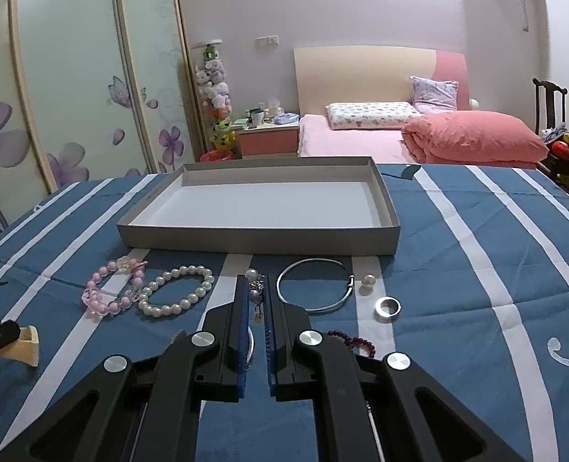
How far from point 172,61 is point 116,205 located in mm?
1874

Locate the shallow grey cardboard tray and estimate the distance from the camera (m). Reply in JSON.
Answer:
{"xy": [257, 235], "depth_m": 0.282}

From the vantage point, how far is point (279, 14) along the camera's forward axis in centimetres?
174.9

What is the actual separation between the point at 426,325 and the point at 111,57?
1727 mm

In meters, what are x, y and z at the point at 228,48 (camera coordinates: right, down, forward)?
(-0.424, -1.473, 1.925)

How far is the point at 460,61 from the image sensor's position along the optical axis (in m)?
1.71

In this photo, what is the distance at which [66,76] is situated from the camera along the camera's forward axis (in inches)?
33.11

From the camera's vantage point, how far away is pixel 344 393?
0.180ft

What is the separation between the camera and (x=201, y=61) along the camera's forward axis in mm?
1892

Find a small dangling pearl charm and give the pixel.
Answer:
(255,293)

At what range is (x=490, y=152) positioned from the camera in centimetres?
96.5

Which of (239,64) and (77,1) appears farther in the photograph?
(239,64)

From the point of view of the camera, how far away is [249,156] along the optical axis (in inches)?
81.72

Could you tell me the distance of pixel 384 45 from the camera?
5.904ft

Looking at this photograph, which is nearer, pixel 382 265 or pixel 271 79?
pixel 382 265

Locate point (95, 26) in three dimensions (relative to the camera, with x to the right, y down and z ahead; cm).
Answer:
(-95.3, -105.5, 92.8)

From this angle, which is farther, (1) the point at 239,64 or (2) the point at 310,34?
(1) the point at 239,64

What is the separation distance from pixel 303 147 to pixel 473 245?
1.38 metres

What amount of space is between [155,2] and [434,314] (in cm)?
229.3
